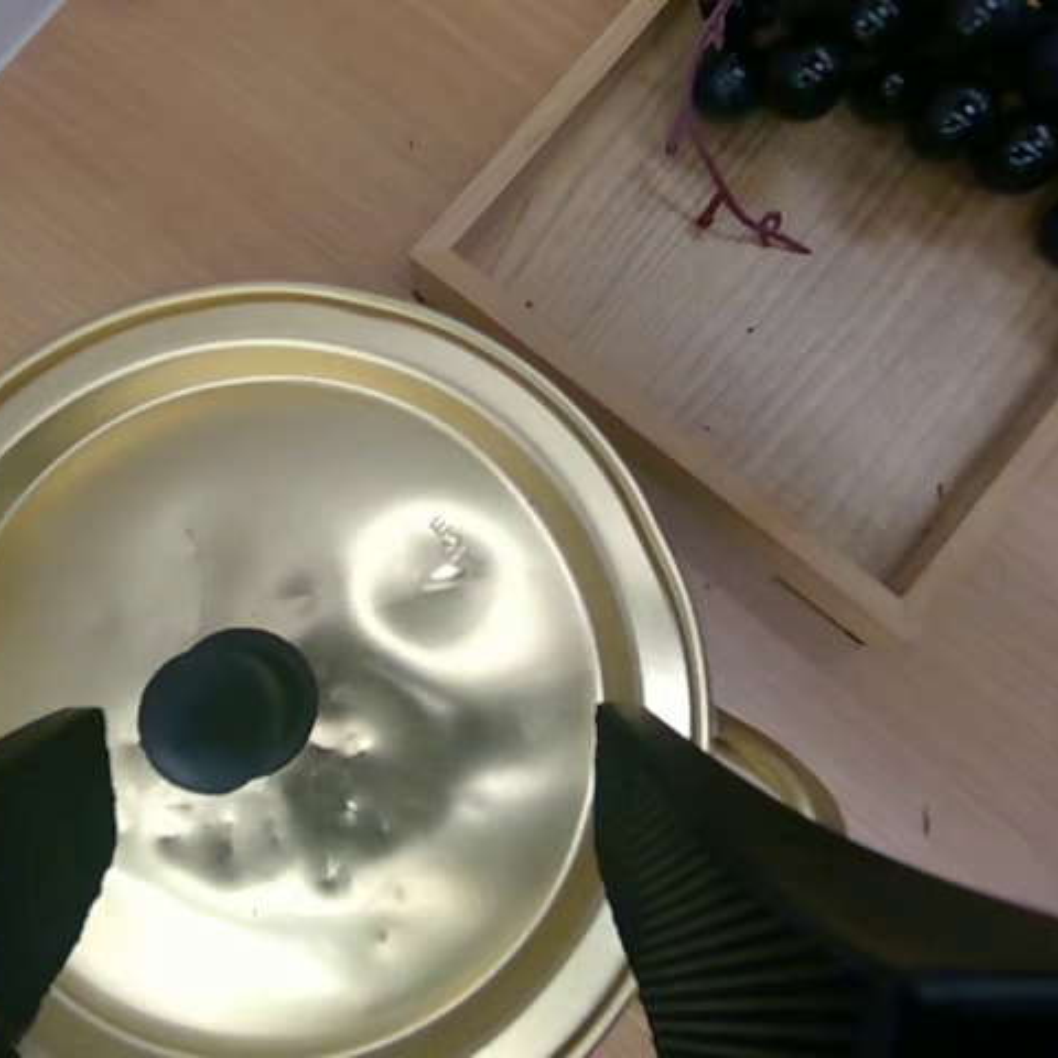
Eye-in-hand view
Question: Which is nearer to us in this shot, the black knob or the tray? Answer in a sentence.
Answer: The closer one is the black knob.

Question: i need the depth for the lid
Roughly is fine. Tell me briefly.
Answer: 7 inches from the camera.

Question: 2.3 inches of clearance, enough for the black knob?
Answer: Yep

